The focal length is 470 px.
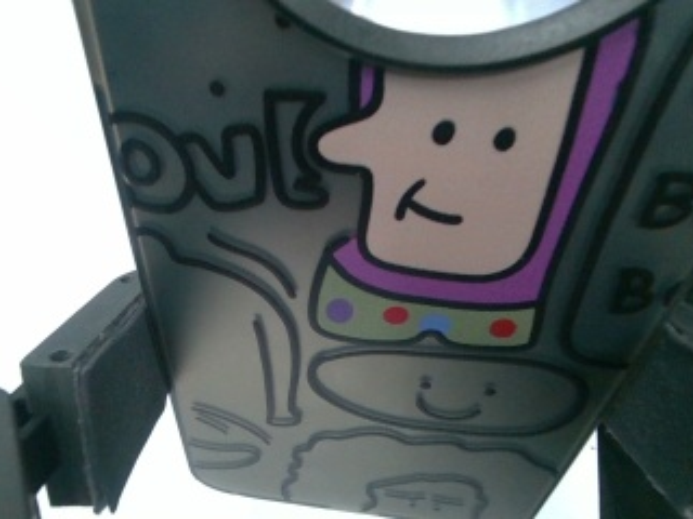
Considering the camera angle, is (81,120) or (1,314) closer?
(1,314)

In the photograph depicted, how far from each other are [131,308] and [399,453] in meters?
0.053

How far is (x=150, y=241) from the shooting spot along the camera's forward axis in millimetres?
61

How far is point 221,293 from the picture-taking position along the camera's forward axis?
0.213 feet

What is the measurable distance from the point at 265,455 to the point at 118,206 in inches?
5.67

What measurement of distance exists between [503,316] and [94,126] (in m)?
0.212

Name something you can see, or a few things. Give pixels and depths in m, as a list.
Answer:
- case (380, 271): 0.061 m

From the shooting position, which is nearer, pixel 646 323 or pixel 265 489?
pixel 646 323

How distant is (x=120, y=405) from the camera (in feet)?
0.228

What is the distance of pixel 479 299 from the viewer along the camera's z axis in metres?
0.062

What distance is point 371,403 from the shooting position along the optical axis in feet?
0.252

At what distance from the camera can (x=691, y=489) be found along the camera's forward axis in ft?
0.216

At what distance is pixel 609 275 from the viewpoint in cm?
5.9

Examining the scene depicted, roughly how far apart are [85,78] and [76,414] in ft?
0.704

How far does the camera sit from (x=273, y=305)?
0.066 m

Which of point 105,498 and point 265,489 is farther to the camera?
point 265,489

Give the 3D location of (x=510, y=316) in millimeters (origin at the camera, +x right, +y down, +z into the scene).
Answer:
(21, 8, 63)

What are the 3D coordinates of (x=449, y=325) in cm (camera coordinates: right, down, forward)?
(1.4, 0.9, 6.5)
